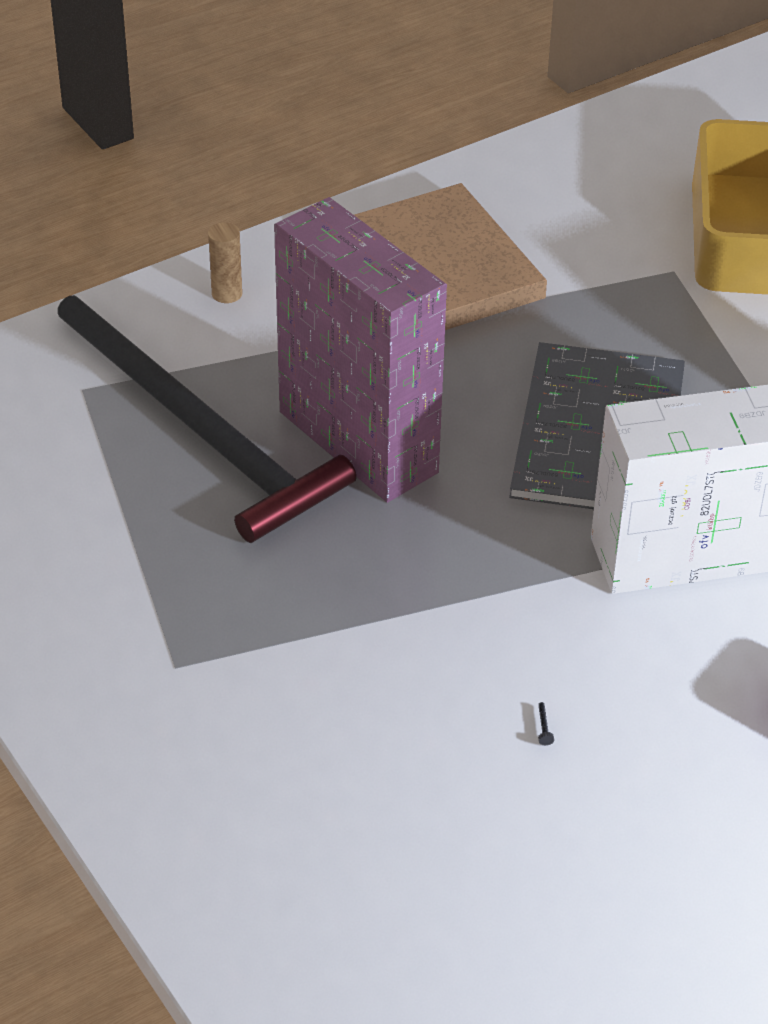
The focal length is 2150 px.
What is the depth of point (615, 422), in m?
1.660
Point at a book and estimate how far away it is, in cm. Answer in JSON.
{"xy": [578, 416], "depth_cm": 186.9}
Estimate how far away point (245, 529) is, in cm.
176.3
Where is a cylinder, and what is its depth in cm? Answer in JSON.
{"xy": [225, 262], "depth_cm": 195.6}
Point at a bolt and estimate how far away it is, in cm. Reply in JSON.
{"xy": [545, 735], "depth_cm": 161.8}
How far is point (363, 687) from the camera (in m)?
1.664
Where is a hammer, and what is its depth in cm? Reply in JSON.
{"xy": [215, 430], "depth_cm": 183.2}
